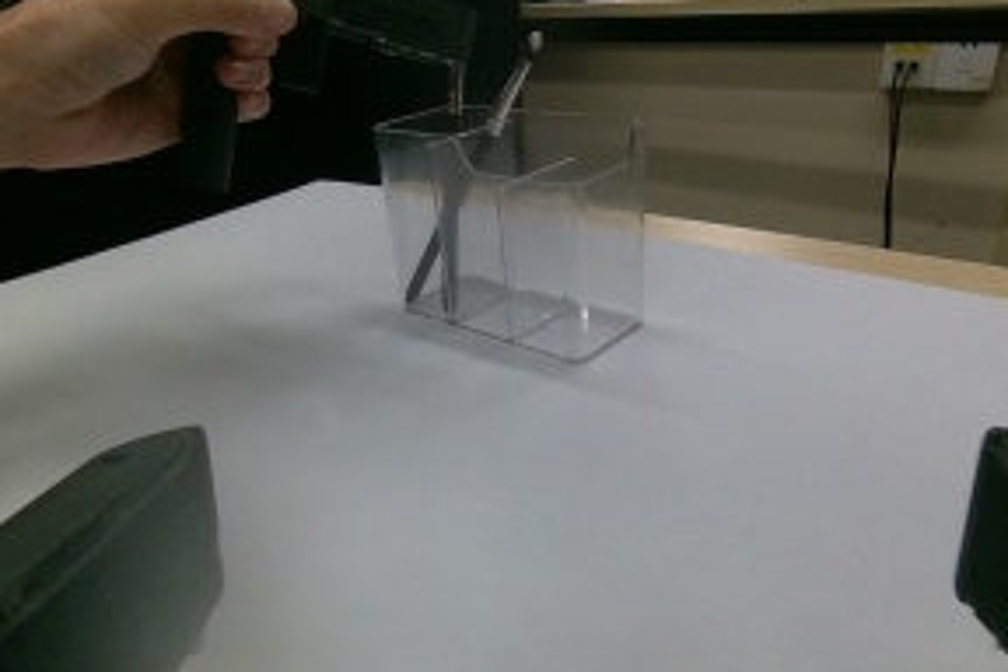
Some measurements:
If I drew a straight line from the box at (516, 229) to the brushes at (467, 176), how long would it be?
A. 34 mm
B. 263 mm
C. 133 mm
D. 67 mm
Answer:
A
